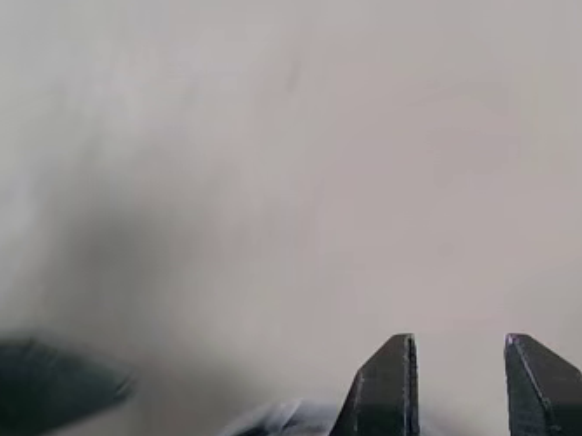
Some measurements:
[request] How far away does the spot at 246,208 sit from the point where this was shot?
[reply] It's about 0.254 meters away.
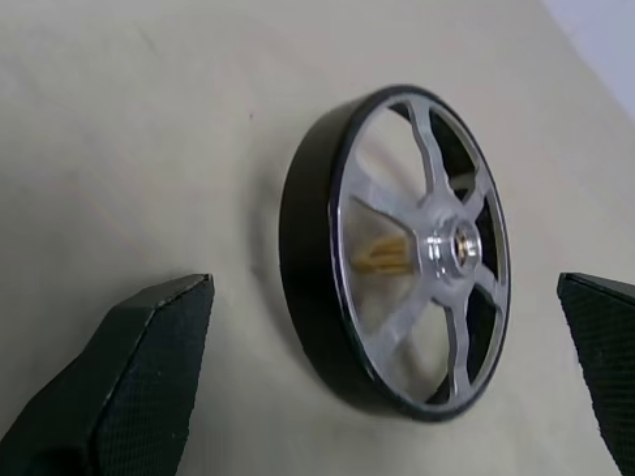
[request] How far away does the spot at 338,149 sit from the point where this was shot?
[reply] It's about 0.106 meters away.
